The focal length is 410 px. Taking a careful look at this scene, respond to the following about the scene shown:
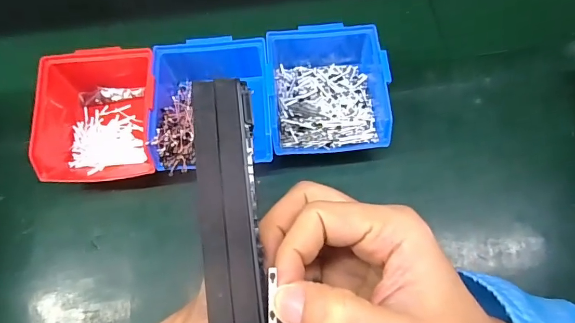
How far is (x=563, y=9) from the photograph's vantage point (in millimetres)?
565

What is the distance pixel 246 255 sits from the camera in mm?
182

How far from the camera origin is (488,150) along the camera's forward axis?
0.444m

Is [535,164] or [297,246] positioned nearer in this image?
[297,246]

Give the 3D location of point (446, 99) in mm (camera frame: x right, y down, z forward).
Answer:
(188, -73, 477)

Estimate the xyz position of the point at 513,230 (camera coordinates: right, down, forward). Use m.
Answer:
(0.238, 0.073, 0.417)

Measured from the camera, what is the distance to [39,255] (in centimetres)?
43.2

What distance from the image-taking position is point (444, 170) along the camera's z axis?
0.438 m

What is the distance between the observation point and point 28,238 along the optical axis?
438 millimetres

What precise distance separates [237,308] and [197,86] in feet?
0.346

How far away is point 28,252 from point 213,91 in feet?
1.170

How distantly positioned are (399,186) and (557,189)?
0.550ft

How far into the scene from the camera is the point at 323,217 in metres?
0.191

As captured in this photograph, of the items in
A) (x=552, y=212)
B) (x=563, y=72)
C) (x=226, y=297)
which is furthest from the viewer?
(x=563, y=72)

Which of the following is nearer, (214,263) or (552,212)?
(214,263)

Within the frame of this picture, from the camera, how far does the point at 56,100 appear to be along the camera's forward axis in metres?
0.478

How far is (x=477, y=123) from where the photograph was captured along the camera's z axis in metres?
0.462

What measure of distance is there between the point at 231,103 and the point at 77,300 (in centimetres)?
33.0

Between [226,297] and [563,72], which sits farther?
[563,72]

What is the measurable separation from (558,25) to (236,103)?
55.9 cm

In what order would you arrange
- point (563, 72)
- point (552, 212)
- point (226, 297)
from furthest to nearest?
point (563, 72), point (552, 212), point (226, 297)

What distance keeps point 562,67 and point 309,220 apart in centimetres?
44.7

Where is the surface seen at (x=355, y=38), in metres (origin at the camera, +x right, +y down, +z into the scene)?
(0.081, -0.146, 0.489)
